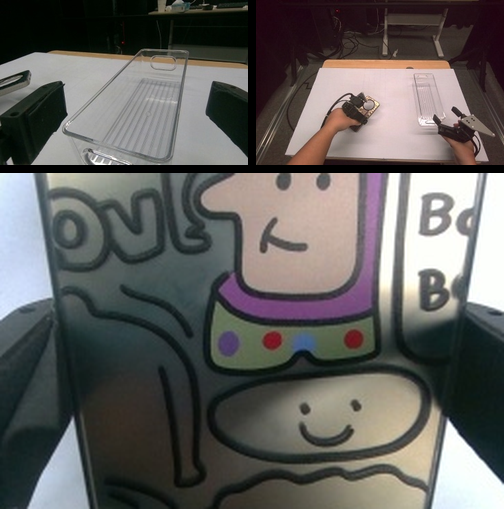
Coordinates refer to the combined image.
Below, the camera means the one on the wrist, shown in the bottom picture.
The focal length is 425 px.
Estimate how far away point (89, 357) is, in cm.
7.2
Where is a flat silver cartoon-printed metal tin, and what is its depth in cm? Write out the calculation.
Position in the image: (254, 355)
Endpoints: (67, 345), (454, 345)
Apparent size = 454 - 67 = 387 px
Actual size ≈ 6.8 cm
Depth = focal length · actual size / apparent size = 425 · 6.8 / 387 = 7.5 cm
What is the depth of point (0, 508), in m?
0.067
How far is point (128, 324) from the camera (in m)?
0.070
